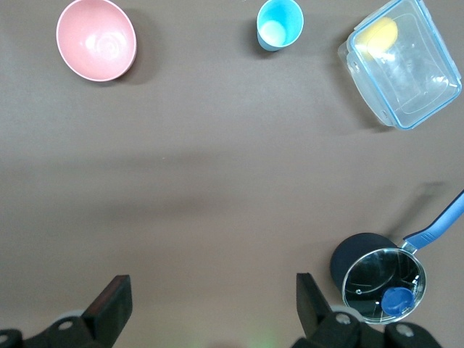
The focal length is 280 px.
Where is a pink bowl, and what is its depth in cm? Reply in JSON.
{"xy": [96, 34], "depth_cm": 51.5}
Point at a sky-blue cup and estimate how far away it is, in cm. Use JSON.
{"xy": [279, 22], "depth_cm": 51.9}
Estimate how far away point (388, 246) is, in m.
0.56
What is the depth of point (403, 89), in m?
0.52
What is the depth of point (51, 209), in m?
0.59
